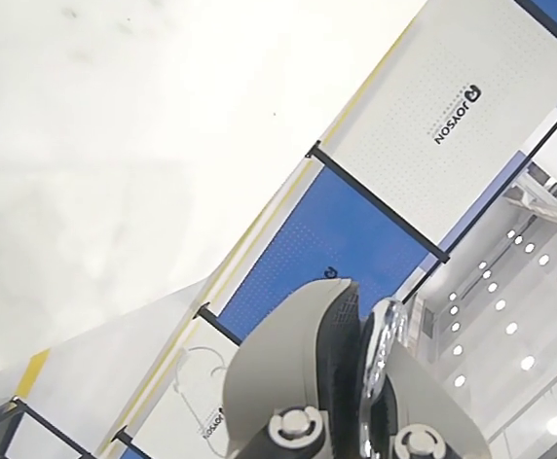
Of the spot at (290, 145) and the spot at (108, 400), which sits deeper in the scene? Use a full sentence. Of the pair the spot at (290, 145) and the spot at (108, 400), the one farther out is the spot at (108, 400).
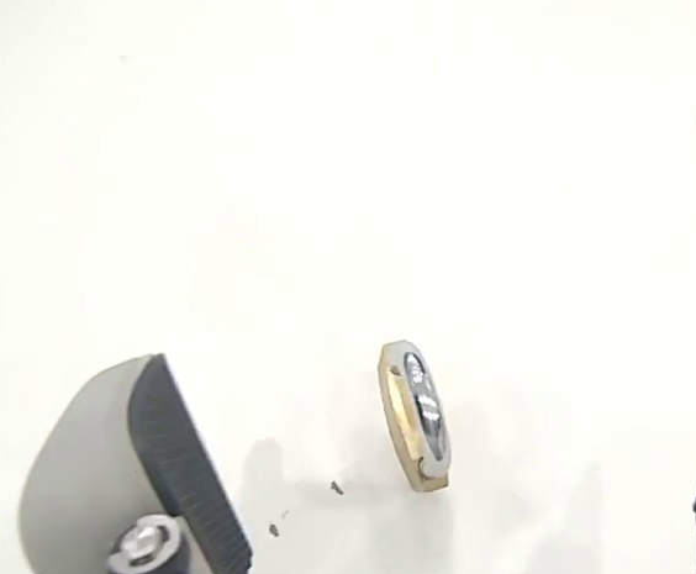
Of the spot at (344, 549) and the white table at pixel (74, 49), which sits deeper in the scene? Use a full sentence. Of the pair the spot at (344, 549) and the white table at pixel (74, 49), the one farther out is the white table at pixel (74, 49).
